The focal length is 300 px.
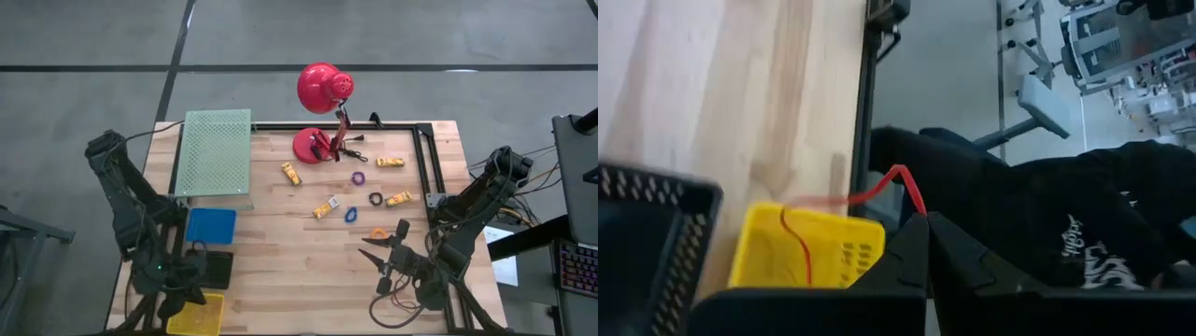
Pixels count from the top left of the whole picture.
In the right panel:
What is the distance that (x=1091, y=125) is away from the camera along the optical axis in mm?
2901

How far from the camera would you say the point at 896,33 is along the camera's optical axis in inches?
13.56

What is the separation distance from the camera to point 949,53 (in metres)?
1.887

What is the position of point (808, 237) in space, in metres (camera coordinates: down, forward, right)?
(0.058, 0.265, -0.080)

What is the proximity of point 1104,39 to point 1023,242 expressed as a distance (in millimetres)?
2047

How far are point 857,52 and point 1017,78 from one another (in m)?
2.415

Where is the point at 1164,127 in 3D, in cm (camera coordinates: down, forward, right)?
(-48.1, 329.4, 291.6)

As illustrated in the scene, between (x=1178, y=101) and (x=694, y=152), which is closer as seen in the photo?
(x=694, y=152)

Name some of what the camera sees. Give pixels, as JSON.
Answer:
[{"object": "red rubber band", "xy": [878, 189]}]

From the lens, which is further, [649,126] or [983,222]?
[983,222]

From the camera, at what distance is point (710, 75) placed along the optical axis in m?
0.239

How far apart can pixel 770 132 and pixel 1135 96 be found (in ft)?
13.507

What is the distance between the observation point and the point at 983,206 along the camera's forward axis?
709 millimetres

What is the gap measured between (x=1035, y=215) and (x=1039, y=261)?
0.099 m

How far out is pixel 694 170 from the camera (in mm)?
222

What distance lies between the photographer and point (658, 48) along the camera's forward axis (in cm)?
21.9

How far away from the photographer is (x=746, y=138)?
0.249 metres

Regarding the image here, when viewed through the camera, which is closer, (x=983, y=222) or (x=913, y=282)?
(x=913, y=282)
